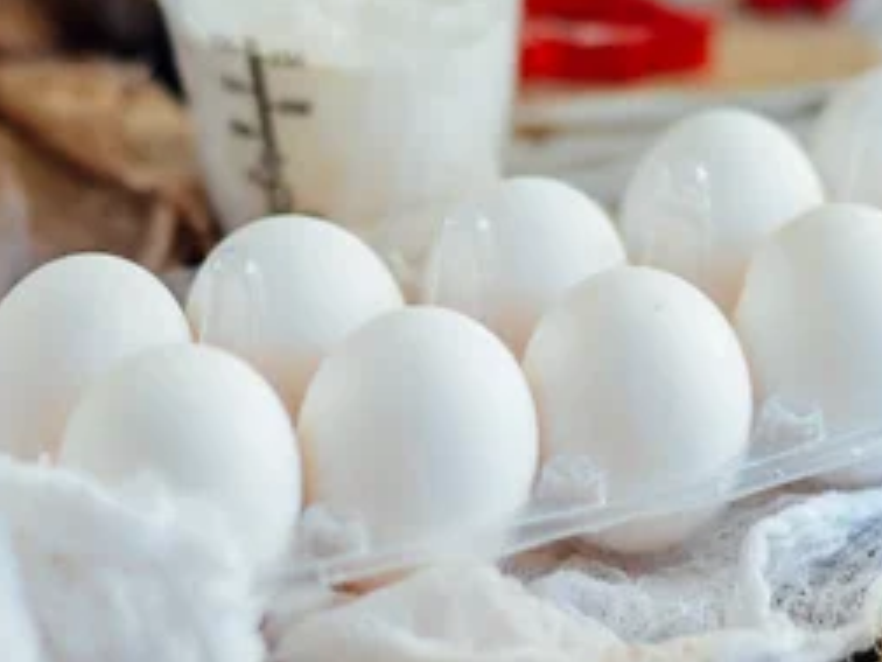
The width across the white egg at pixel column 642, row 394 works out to 4.0 cm.
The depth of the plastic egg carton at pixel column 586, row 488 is 61.4 cm.
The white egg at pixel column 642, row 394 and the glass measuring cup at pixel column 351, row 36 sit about 14.4 cm from each other.
